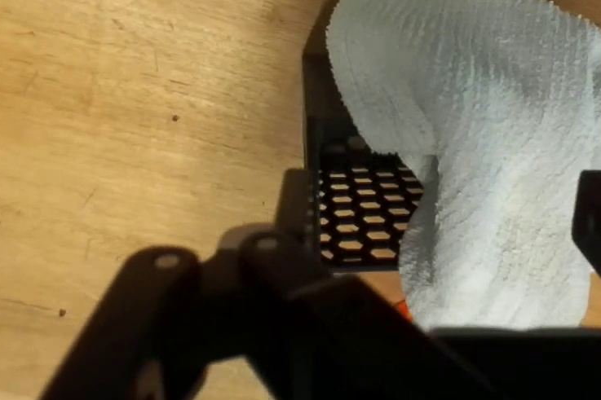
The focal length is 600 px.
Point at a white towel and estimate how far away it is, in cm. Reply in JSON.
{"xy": [494, 91], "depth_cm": 23.5}
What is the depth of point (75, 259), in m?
0.415
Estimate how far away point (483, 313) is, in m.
0.257
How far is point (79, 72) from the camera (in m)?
0.378
